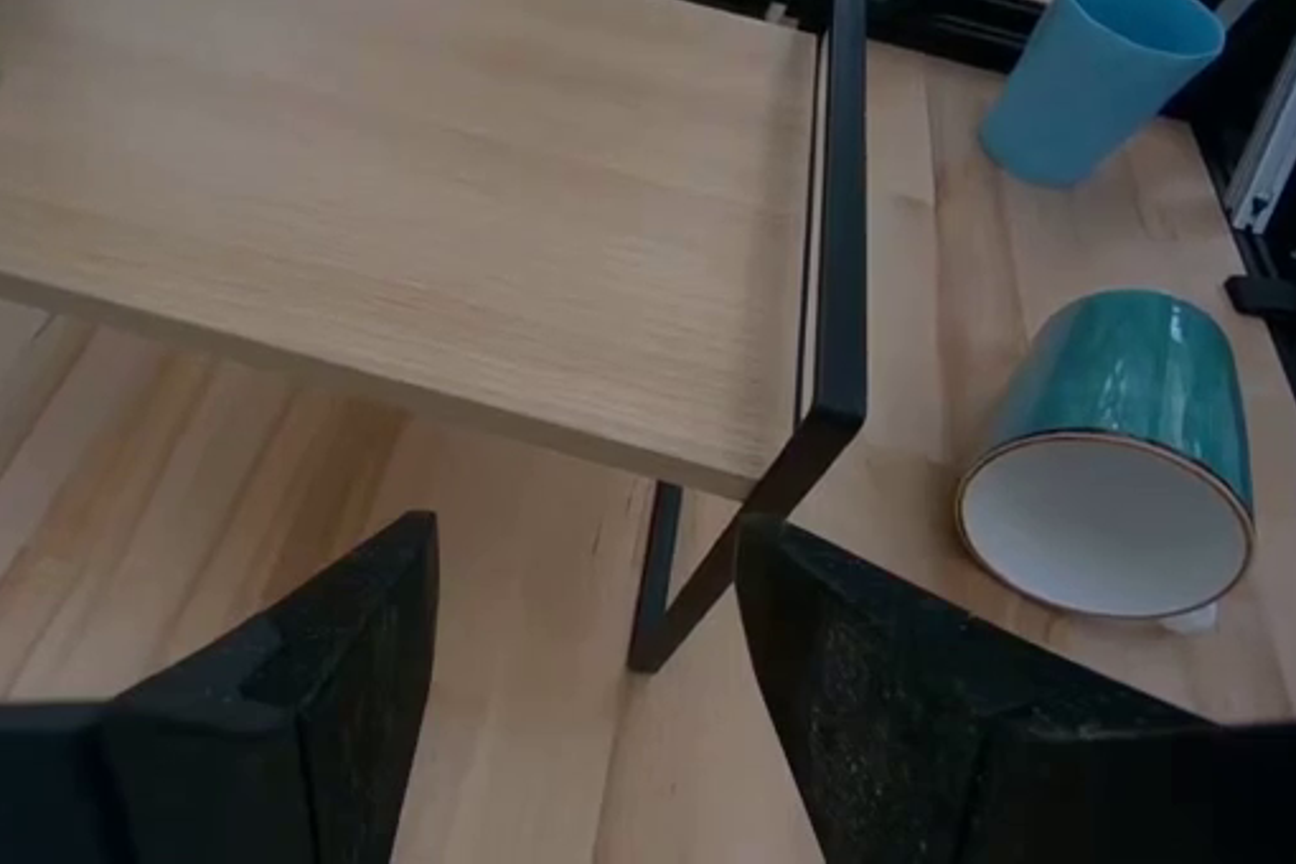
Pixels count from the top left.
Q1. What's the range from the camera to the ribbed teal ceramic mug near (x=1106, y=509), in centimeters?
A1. 31.7

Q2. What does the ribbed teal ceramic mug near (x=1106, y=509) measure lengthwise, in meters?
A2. 0.139

